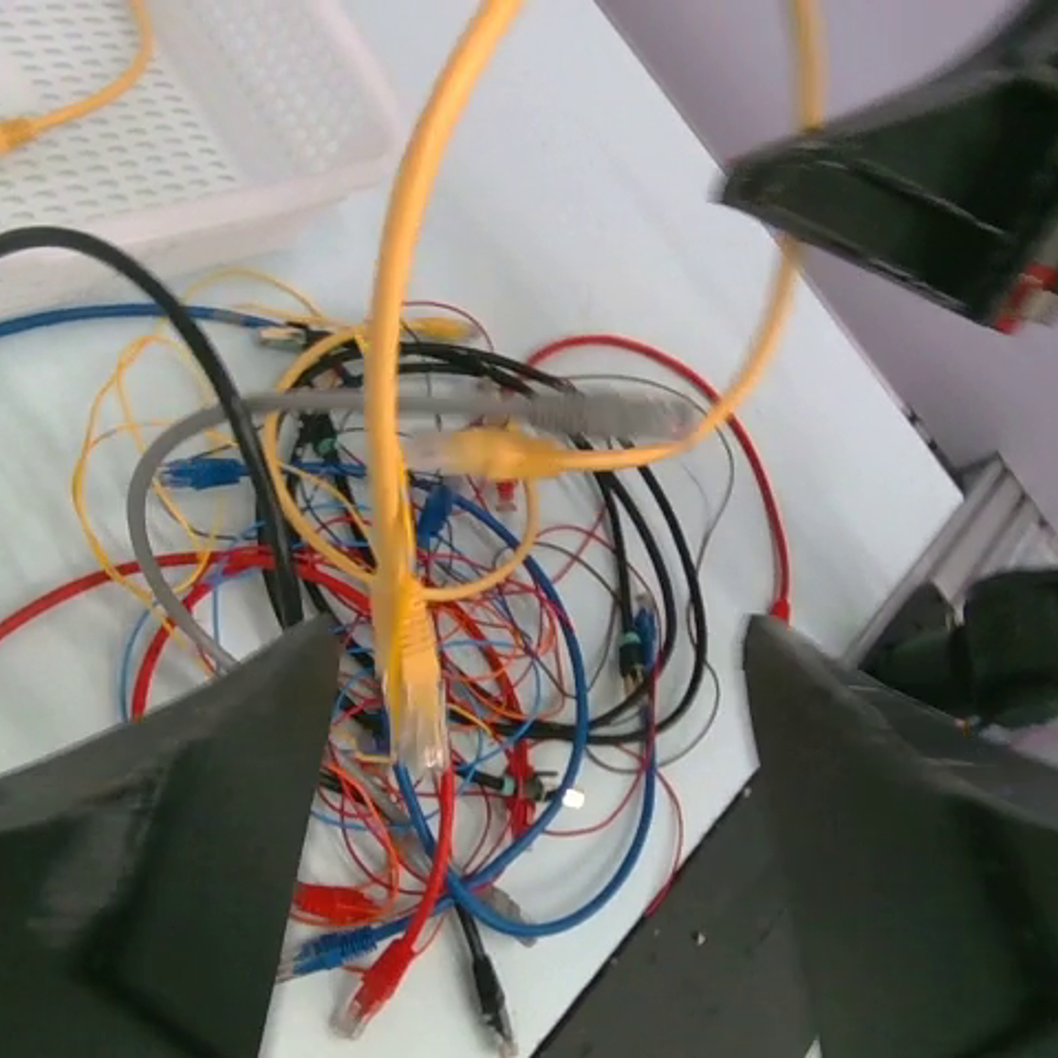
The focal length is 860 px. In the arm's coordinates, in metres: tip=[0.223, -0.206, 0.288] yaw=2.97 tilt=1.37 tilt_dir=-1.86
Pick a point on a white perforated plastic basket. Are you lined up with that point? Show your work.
White perforated plastic basket: pixel (258, 120)
Where the gripper would land if it went straight down: (237, 831)
Error right in the picture ≈ -0.051 m, ignoring height (the point only appears right of the landing spot because of the viewpoint)
Error up in the picture ≈ 0.372 m
Picture right, in the arm's axes = (cos(yaw), sin(yaw)) = (cos(2.97), sin(2.97)) = (-0.985, 0.171)
Picture up, in the arm's axes = (-sin(yaw), cos(yaw)) = (-0.171, -0.985)
Move = error right · picture right + error up · picture up = -0.051 · (-0.985, 0.171) + 0.372 · (-0.171, -0.985) = (-0.013, -0.375) m
New position = tip + move = (0.223, -0.206) + (-0.013, -0.375) = (0.210, -0.581) m
Distance to move = √((-0.013)² + (-0.375)²) = 0.375 m
Lined up (within 0.02 m)? 0.375 ≥ 0.02, so no
